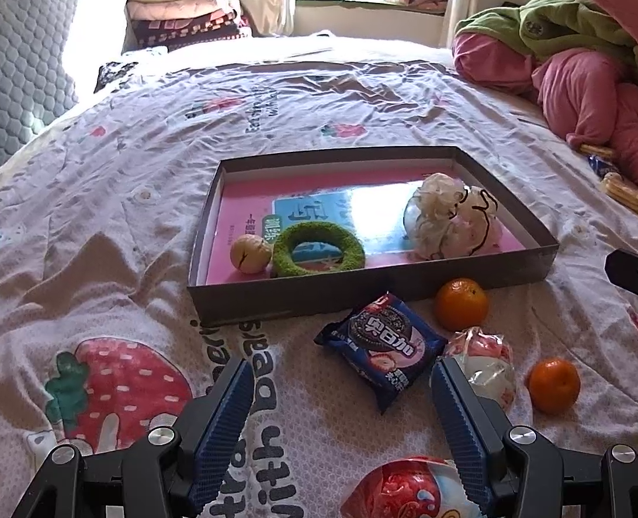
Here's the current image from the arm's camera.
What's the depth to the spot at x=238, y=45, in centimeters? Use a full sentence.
The distance from the camera to the spot at x=238, y=45 is 130.7 centimeters.
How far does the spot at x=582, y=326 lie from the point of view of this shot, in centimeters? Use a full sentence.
Seen from the camera, the spot at x=582, y=326 lies at a depth of 23.3 centimeters.
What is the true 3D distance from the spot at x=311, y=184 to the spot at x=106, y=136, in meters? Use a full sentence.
distance from the spot at x=311, y=184 to the spot at x=106, y=136 is roughly 0.424 meters
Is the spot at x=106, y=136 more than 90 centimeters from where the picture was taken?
No.
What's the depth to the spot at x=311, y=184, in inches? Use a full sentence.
In camera coordinates, the spot at x=311, y=184 has a depth of 16.2 inches.
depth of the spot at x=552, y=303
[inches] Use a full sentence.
The depth of the spot at x=552, y=303 is 10.2 inches.
